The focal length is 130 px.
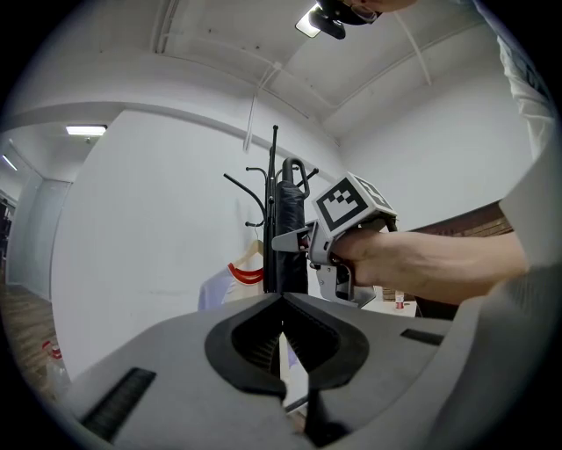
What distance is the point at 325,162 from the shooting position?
1.52 metres

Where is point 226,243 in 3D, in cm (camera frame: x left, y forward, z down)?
(29.6, 67.7, 10.4)

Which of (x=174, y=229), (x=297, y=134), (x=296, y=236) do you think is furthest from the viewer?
(x=297, y=134)

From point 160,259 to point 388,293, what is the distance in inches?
80.07

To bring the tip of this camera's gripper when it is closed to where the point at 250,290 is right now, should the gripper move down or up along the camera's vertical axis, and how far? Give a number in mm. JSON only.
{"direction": "down", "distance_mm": 178}

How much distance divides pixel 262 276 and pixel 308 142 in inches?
62.05

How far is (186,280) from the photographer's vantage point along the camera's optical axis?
512 millimetres

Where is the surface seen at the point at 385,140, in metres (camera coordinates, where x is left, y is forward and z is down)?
(-1.396, 1.328, -1.135)

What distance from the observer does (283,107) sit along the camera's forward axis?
139.3 cm

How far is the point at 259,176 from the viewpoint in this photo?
3.079 feet

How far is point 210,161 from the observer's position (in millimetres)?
748

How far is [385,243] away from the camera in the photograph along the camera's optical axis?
4.96 inches

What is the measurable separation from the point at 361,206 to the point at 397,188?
168.1cm

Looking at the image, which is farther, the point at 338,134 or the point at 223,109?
the point at 338,134

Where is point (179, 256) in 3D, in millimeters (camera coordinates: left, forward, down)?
(484, 526, 150)

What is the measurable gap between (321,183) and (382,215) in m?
1.41

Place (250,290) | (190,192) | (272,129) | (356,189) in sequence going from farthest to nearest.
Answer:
(272,129), (190,192), (250,290), (356,189)

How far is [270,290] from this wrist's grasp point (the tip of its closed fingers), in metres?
0.28

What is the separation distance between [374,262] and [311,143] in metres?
1.71

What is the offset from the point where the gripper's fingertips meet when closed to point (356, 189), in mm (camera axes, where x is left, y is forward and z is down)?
(-77, 28, -94)

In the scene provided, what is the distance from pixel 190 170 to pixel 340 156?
203.9 centimetres

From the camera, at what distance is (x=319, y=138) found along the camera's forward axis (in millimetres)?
1644

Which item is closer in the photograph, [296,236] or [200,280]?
[296,236]

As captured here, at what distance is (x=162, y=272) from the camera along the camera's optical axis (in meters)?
0.46

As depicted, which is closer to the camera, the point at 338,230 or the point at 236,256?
the point at 338,230

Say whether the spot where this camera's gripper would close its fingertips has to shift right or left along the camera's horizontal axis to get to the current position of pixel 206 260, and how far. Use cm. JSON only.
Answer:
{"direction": "left", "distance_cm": 38.1}

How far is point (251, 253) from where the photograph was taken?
1.538 feet
